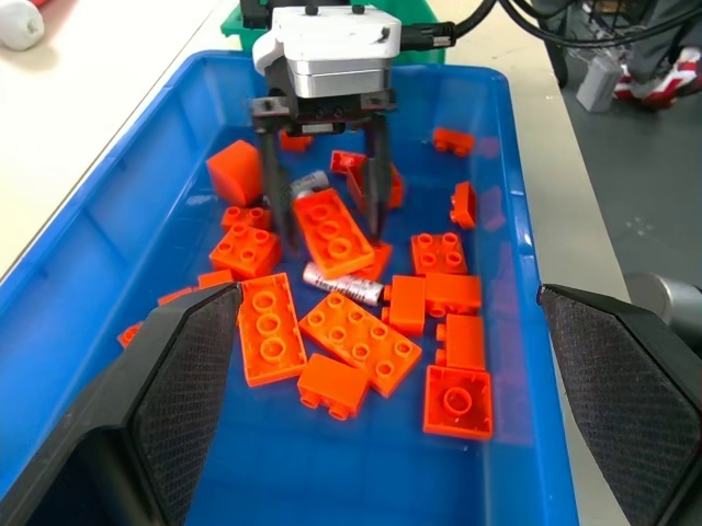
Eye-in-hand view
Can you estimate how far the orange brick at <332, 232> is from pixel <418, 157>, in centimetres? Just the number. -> 11.0
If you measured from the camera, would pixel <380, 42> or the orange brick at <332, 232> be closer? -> pixel <380, 42>
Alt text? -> A robot gripper reaches into a blue bin of orange toy bricks and small batteries.
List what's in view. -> Blue bin, orange bricks, small cylinders, grippers, black cables, pale table
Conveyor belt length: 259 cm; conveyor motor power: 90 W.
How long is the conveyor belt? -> The conveyor belt is 259 cm long.
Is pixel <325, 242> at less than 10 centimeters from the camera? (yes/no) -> No
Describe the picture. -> Seen between two dark gripper fingers, another gripper hovers over orange building bricks and a few small cylinders in a blue plastic bin on a pale table.
